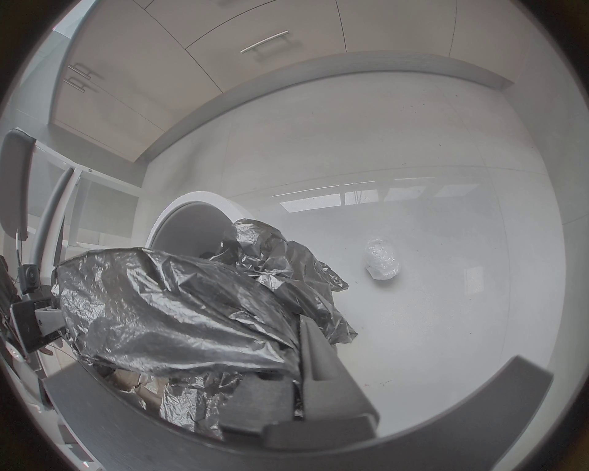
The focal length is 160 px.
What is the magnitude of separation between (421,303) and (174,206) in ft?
1.458

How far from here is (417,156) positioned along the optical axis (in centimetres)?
30.3

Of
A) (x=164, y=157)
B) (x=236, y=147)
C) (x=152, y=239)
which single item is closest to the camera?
(x=152, y=239)

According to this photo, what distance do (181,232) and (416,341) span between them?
466 millimetres

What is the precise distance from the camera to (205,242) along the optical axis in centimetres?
21.2

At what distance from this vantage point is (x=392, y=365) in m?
0.244

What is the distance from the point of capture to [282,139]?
43.3cm

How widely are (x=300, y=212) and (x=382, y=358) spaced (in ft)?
1.230

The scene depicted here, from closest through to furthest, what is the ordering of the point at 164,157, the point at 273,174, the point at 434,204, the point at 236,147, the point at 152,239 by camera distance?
the point at 152,239
the point at 434,204
the point at 273,174
the point at 236,147
the point at 164,157

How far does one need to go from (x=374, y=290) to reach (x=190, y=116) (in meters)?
0.924

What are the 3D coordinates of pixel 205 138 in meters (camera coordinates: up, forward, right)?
(0.430, 0.579, -0.396)

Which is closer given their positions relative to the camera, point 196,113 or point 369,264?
point 369,264

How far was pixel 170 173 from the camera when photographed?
0.628 meters

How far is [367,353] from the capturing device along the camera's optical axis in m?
0.268

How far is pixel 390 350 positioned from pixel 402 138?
0.500 meters

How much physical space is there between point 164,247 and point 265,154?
37.9 cm

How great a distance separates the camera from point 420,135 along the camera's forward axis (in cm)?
30.5

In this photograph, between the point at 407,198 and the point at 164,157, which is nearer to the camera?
the point at 407,198

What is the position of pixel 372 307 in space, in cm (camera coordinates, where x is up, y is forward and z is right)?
(-14.6, 28.7, 15.9)

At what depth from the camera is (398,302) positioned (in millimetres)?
272

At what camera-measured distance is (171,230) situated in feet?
0.592

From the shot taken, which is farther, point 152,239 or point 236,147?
point 236,147

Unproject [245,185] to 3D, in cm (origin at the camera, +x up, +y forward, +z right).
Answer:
(14.6, 44.5, -14.3)
